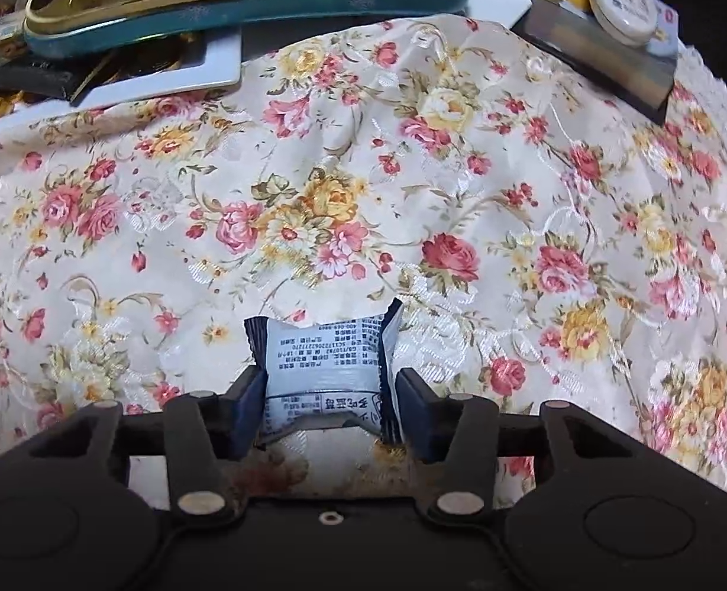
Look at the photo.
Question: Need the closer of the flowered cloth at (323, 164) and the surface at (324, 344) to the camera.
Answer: the surface at (324, 344)

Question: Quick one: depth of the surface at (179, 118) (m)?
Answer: 0.213 meters

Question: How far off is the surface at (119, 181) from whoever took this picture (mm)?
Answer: 196 millimeters

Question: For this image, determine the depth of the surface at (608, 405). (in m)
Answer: 0.161 meters

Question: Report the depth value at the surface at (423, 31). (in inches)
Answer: 8.4 inches

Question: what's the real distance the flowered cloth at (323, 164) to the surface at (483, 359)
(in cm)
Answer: 11.2 centimeters

